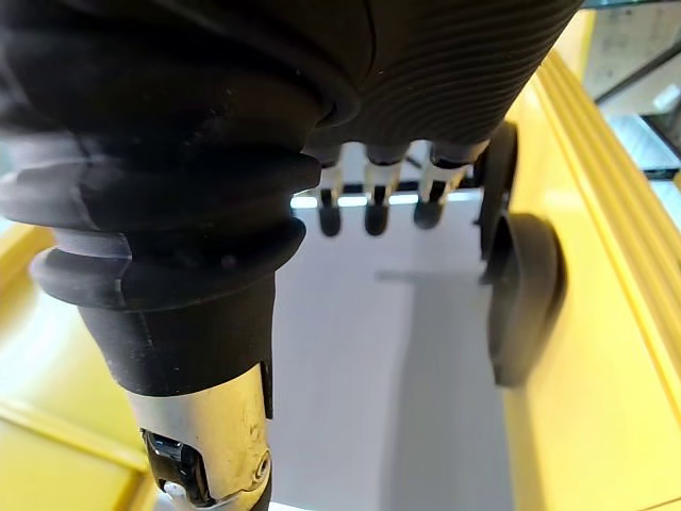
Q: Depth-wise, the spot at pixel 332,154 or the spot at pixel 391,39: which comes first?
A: spot at pixel 391,39
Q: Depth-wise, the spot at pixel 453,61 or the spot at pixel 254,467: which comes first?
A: spot at pixel 453,61
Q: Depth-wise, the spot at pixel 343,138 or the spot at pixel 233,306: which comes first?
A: spot at pixel 233,306
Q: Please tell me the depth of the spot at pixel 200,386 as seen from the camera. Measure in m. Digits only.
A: 0.082
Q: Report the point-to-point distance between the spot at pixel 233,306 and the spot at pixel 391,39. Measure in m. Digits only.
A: 0.064
